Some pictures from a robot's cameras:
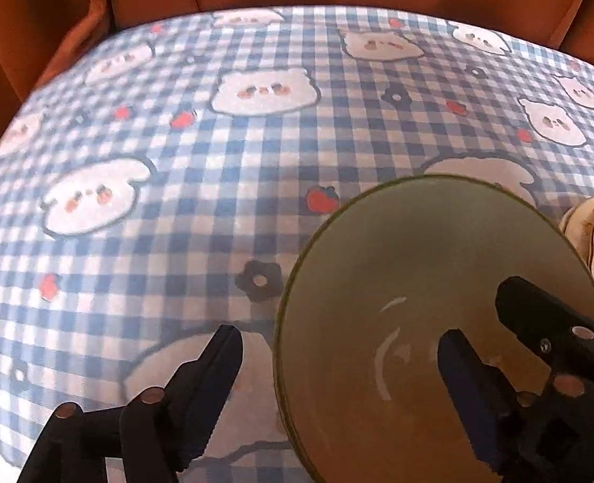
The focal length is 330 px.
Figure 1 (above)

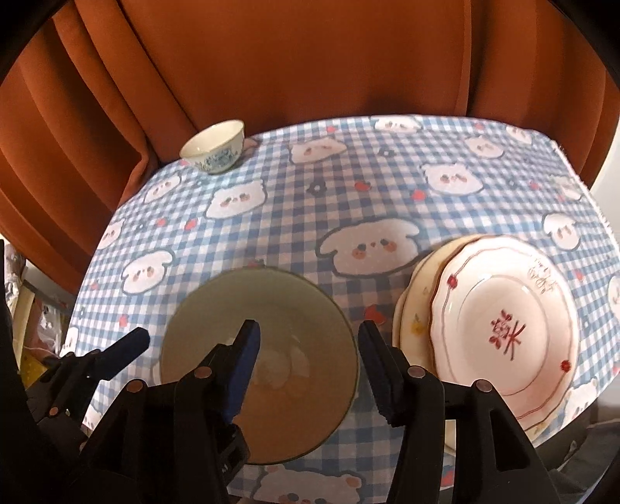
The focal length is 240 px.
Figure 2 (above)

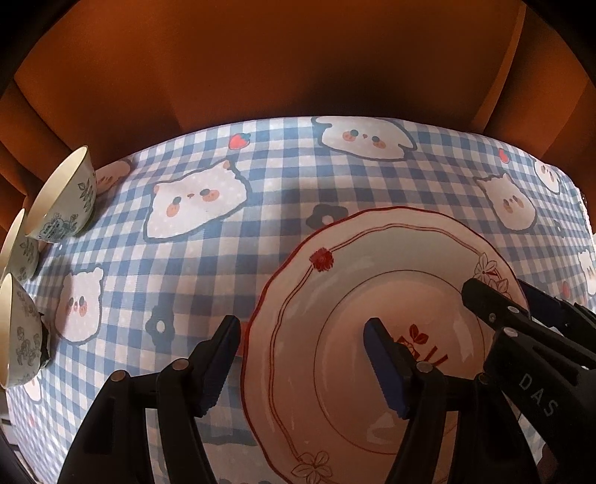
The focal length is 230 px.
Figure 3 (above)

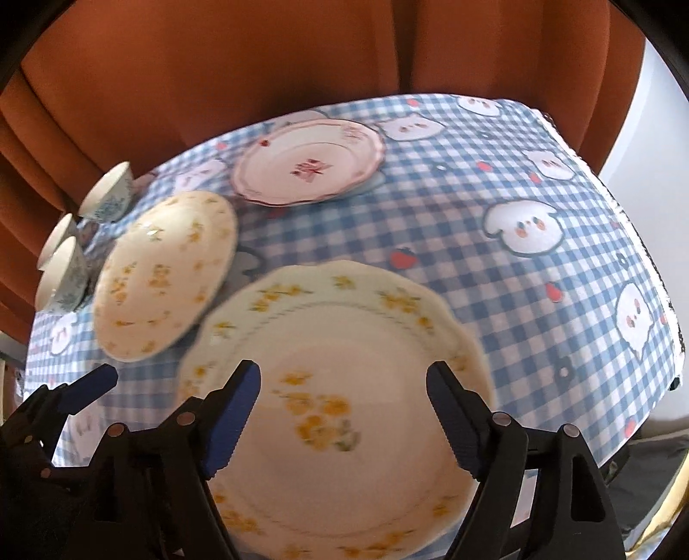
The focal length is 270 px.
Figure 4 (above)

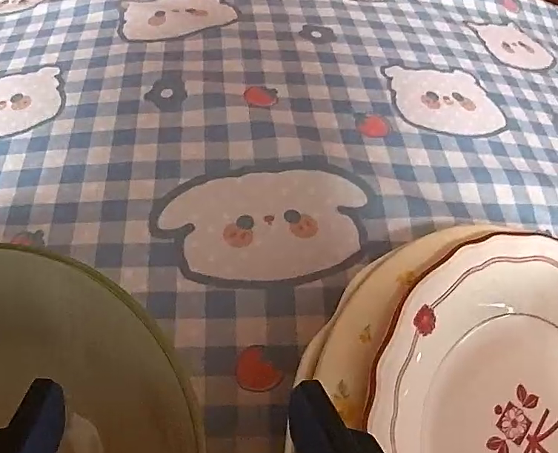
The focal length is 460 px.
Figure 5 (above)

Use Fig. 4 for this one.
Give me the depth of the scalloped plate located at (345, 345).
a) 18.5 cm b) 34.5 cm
a
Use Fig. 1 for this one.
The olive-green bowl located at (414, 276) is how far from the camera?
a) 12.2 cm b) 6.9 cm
a
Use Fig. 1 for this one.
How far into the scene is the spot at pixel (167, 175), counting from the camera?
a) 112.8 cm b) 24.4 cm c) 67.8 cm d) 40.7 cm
b
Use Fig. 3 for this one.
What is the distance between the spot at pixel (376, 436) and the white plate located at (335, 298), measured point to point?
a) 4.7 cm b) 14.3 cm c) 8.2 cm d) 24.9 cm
c
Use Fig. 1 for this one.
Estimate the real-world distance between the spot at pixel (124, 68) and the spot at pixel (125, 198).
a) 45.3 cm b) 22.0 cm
b
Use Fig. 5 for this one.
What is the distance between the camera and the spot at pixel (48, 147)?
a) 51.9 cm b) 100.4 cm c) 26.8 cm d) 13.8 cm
c
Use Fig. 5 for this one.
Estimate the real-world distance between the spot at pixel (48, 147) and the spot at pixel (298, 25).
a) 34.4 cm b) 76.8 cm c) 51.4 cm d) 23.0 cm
d
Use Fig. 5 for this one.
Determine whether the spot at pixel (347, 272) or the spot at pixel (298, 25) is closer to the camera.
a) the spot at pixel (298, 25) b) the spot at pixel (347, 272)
b
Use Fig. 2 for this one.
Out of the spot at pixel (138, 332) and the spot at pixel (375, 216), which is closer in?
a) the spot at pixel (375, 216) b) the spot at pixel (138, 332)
b
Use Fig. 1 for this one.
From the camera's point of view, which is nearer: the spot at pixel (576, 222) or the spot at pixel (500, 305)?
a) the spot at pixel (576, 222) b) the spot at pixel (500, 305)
b
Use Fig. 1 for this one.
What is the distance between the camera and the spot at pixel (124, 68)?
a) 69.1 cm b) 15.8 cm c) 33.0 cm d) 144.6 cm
c
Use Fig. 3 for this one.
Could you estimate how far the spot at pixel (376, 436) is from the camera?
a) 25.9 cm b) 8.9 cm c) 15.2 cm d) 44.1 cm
b
